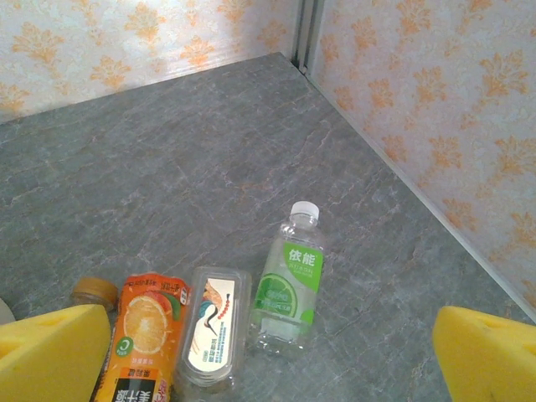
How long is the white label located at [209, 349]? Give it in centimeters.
7.6 cm
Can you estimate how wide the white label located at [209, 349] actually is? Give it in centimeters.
3.0 cm
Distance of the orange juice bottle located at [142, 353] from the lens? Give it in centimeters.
26.4 cm
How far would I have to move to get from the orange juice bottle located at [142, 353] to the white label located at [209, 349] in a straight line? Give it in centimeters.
5.4 cm
